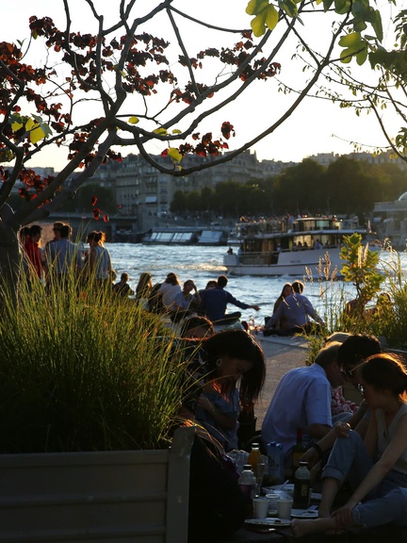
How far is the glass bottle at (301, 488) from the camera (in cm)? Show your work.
Edge pixels: (303, 461), (301, 508)
Actual size ≈ 19.2 cm
Size in pixels = √((303 - 301)² + (508 - 461)²) = 47 px
Focal length ≈ 1000 px
Depth = focal length × actual size / size in pixels = 1000 × 19.2 / 47 = 408.5 cm
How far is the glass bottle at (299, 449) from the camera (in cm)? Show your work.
Edge pixels: (302, 431), (293, 469)
Actual size ≈ 19.0 cm
Size in pixels = √((302 - 293)² + (469 - 431)²) = 39 px
Depth = focal length × actual size / size in pixels = 1000 × 19.0 / 39 = 487.2 cm
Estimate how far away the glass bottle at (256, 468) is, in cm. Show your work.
Edge pixels: (253, 442), (257, 494)
Actual size ≈ 22.9 cm
Size in pixels = √((257 - 253)² + (494 - 442)²) = 52 px
Depth = focal length × actual size / size in pixels = 1000 × 22.9 / 52 = 440.4 cm
